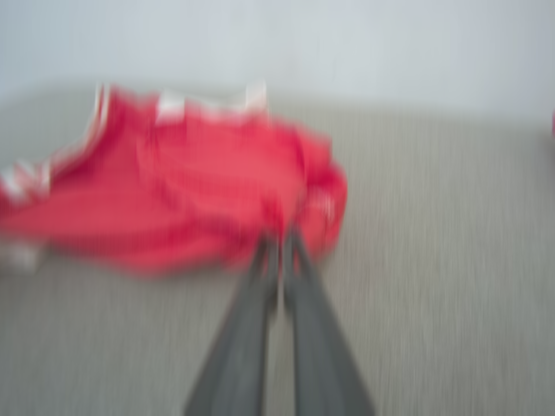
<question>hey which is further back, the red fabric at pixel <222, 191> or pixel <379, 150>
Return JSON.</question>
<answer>{"answer": "pixel <379, 150>"}</answer>
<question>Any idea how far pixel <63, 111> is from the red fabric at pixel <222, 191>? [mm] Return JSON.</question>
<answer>{"answer_mm": 382}</answer>
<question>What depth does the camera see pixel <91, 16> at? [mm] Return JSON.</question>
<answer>{"answer_mm": 617}</answer>
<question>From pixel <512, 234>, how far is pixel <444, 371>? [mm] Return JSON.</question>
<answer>{"answer_mm": 116}</answer>
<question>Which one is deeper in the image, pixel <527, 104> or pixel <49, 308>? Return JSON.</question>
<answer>{"answer": "pixel <527, 104>"}</answer>
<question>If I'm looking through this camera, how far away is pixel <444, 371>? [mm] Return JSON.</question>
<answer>{"answer_mm": 130}</answer>
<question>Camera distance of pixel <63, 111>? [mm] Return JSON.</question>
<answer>{"answer_mm": 402}</answer>
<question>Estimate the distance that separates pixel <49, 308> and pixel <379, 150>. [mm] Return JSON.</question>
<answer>{"answer_mm": 287}</answer>
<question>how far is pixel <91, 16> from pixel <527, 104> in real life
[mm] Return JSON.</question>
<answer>{"answer_mm": 841}</answer>
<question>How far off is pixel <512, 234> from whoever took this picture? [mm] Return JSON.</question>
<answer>{"answer_mm": 185}</answer>
